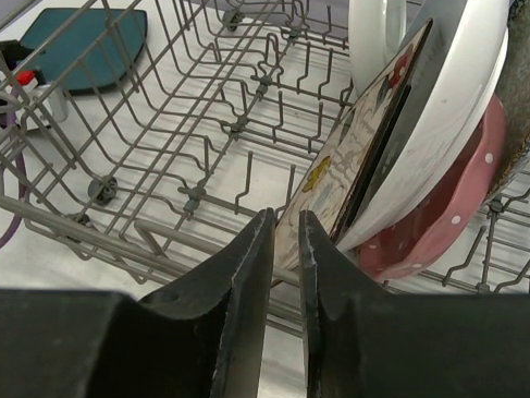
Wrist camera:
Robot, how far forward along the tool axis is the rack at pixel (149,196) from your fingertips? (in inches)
Approx. 7.8 inches.
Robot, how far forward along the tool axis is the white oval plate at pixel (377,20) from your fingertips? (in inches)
Approx. 11.8 inches.
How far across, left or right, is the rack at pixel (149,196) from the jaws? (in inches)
6.6 inches to the left to line up with the rack at pixel (149,196).
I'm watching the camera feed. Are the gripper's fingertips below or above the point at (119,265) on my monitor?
The gripper's fingertips appear above the point at (119,265) in the shot.
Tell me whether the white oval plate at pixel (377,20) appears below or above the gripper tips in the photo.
In the photo, the white oval plate at pixel (377,20) is above the gripper tips.
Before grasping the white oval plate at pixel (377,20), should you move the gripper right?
Yes
